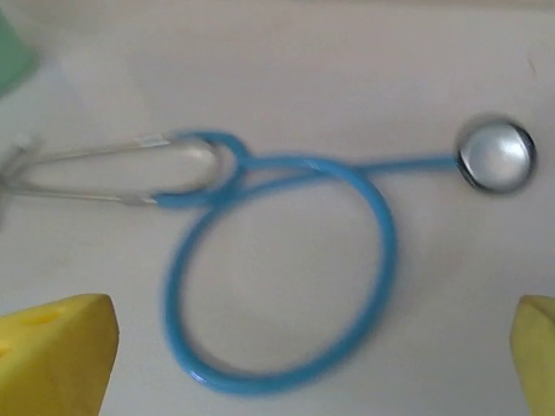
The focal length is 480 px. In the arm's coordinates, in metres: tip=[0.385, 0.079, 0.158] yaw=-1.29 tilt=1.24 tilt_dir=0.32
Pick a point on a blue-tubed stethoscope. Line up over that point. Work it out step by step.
Blue-tubed stethoscope: at (388, 259)
Going straight down, the gripper lands: below the picture
Error right in the picture ≈ 0.023 m
Error up in the picture ≈ 0.091 m
Picture right, in the arm's axes = (cos(yaw), sin(yaw)) = (cos(-1.29), sin(-1.29)) = (0.277, -0.961)
Picture up, in the arm's axes = (-sin(yaw), cos(yaw)) = (0.961, 0.277)
Move = error right × picture right + error up × picture up = 0.023 × (0.277, -0.961) + 0.091 × (0.961, 0.277) = (0.094, 0.003) m
Target = tip + move = (0.385, 0.079) + (0.094, 0.003) = (0.479, 0.082) m
Length of the move = √(0.094² + 0.003²) = 0.094 m
Lined up before moving (within 0.02 m)? 0.094 ≥ 0.02, so no
